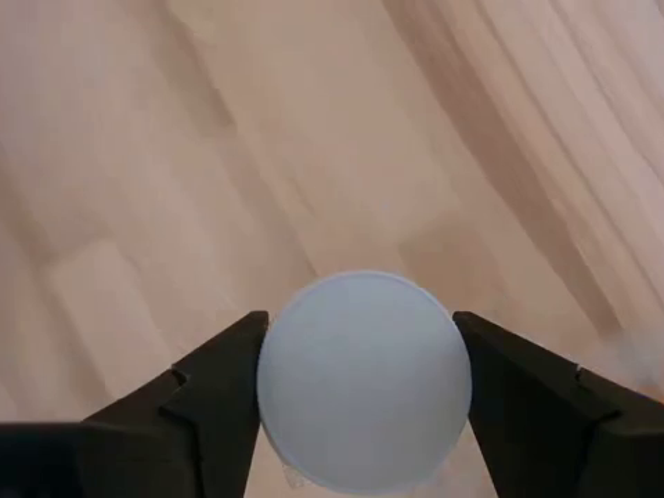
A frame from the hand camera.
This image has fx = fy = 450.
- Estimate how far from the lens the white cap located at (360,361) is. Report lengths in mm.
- 84 mm or so.
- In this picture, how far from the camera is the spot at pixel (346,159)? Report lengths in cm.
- It's roughly 25.5 cm from the lens.
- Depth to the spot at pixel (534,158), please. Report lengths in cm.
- Its depth is about 25.9 cm.
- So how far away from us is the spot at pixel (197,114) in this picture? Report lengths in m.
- The depth is 0.253 m.
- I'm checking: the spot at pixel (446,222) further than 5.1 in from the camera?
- yes
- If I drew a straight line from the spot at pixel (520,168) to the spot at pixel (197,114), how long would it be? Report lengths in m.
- 0.186 m or so.
